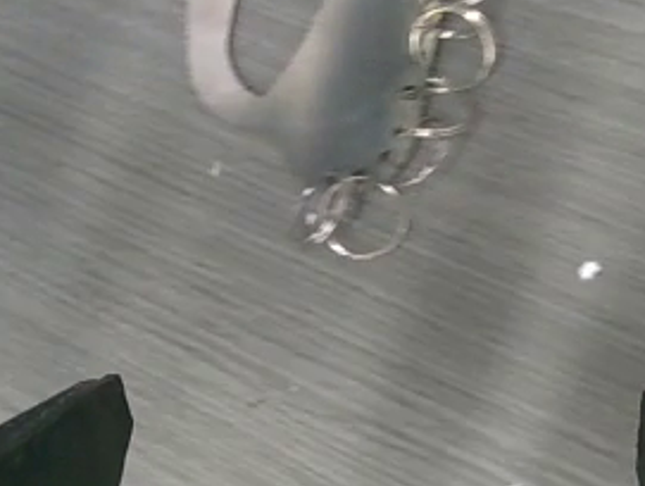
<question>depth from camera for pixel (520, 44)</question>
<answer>249 mm</answer>
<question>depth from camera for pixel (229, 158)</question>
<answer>283 mm</answer>
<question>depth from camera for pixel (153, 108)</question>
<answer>294 mm</answer>
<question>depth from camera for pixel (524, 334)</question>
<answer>246 mm</answer>
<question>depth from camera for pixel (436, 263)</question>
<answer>257 mm</answer>
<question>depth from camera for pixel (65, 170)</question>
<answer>307 mm</answer>
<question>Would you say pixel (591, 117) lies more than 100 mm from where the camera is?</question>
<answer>yep</answer>
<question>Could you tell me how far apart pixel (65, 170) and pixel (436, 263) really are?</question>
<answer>127 mm</answer>
